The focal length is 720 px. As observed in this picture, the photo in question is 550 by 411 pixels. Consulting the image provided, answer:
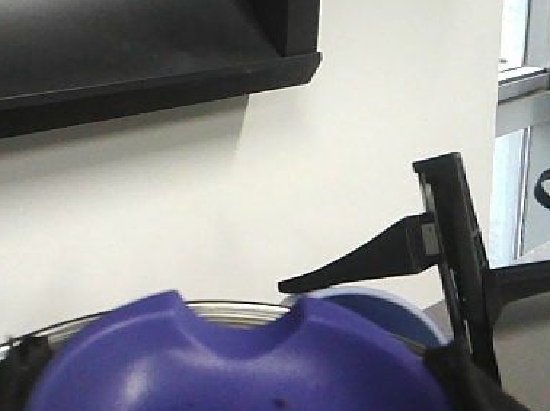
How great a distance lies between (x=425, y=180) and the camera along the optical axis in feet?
1.02

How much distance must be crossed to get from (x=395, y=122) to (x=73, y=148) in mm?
353

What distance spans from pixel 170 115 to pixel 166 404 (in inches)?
17.67

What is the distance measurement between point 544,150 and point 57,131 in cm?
148.5

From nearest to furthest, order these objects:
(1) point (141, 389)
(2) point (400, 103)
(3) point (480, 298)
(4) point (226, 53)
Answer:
(1) point (141, 389)
(3) point (480, 298)
(4) point (226, 53)
(2) point (400, 103)

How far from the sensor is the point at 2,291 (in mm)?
463

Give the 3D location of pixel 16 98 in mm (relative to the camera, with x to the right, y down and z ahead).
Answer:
(-135, -56, 370)

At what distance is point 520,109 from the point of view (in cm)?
156.4

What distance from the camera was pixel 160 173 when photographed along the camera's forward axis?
531 mm

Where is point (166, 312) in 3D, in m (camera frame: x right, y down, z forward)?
(-0.015, 0.015, 0.098)

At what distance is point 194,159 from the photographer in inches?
21.64

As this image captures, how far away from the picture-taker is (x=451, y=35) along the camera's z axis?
746 mm

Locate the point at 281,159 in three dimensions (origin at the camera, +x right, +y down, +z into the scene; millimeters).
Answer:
(6, -40, 617)

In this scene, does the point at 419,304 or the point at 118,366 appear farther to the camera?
the point at 419,304

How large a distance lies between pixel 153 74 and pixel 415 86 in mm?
363

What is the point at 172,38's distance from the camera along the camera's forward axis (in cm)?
45.5

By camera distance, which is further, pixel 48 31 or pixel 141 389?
pixel 48 31

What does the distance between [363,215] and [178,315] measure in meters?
0.63

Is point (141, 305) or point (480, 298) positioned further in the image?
point (480, 298)

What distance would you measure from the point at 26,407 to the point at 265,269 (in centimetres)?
55.6

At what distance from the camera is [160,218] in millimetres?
541

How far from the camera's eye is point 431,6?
71.0 centimetres

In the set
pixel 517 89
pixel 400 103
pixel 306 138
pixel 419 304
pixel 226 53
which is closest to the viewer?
pixel 226 53
